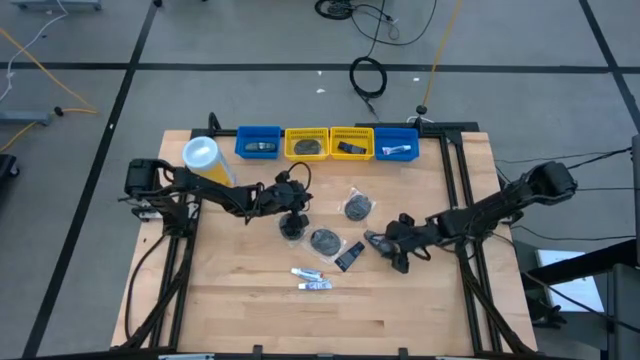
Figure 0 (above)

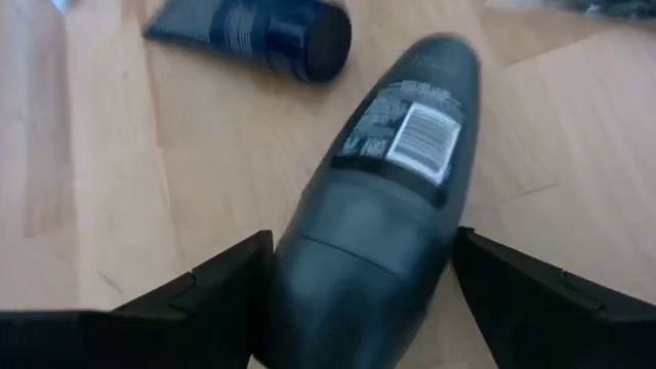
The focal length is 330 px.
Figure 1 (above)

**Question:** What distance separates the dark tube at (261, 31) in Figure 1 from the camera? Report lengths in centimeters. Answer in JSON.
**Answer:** {"value_cm": 11.9}

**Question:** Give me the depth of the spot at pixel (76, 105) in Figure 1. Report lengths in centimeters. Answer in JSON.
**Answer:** {"value_cm": 15.4}

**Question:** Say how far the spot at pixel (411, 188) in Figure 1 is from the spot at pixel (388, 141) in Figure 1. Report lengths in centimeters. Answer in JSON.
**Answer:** {"value_cm": 1.4}

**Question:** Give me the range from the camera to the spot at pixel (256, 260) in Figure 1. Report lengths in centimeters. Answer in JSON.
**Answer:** {"value_cm": 9.0}

